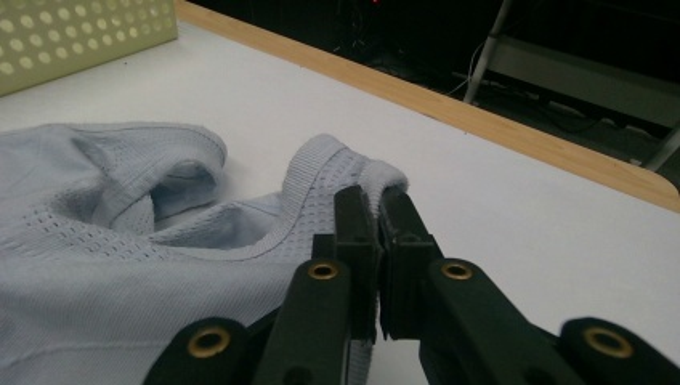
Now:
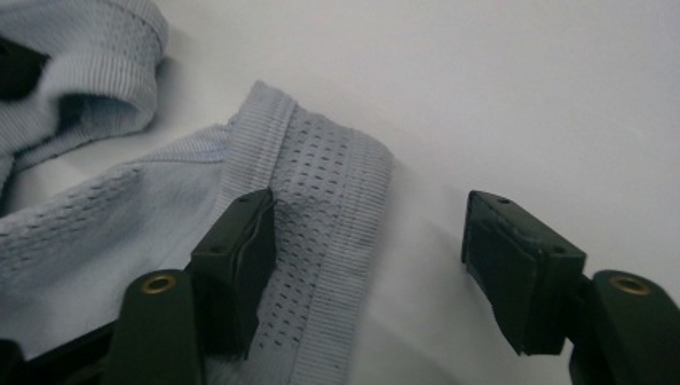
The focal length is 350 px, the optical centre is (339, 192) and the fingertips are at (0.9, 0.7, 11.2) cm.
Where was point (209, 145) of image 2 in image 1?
[267, 202]
